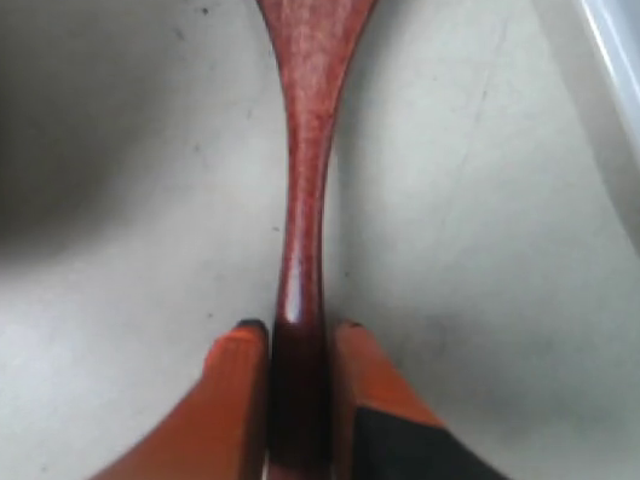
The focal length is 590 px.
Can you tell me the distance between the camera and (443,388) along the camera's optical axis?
0.440ft

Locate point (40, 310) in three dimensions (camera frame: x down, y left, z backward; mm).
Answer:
(15, 61, -130)

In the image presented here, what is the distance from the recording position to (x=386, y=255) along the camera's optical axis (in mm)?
129

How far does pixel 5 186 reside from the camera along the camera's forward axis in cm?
12.5

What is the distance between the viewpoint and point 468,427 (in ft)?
0.446

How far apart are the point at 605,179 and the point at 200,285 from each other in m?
0.088

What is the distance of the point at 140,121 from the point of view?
0.406ft

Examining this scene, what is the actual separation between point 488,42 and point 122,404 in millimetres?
110

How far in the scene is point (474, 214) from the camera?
12.8 centimetres

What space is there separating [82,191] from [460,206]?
0.265 feet

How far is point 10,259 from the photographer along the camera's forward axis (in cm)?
12.8

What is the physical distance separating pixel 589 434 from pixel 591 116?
0.227ft

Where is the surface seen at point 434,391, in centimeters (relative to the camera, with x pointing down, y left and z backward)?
(3.3, -2.5, -13.4)

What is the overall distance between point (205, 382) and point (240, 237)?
4.3cm

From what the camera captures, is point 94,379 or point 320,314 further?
point 94,379

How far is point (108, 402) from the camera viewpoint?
134mm

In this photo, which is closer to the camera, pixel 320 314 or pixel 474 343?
pixel 320 314

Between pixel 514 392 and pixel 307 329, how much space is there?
5.4 centimetres

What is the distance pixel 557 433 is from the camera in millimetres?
137

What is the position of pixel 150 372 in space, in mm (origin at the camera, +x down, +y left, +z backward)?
(29, 38, -133)

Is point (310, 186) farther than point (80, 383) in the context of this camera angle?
No
